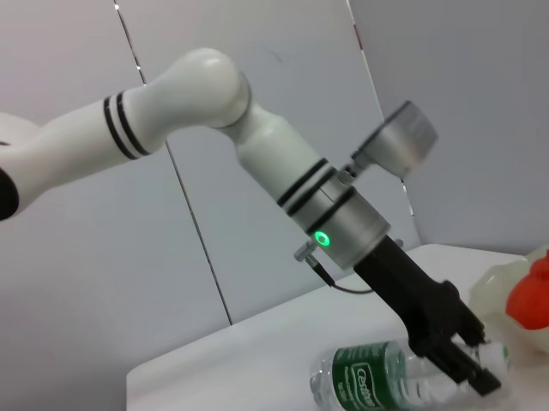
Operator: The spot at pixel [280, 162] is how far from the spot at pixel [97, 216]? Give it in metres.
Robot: 0.508
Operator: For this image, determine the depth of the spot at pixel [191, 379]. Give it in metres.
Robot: 0.717
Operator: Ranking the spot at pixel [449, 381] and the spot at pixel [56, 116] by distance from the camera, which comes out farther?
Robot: spot at pixel [56, 116]
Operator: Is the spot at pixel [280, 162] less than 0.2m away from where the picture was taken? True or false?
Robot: false
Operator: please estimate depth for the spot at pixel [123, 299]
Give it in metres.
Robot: 0.861
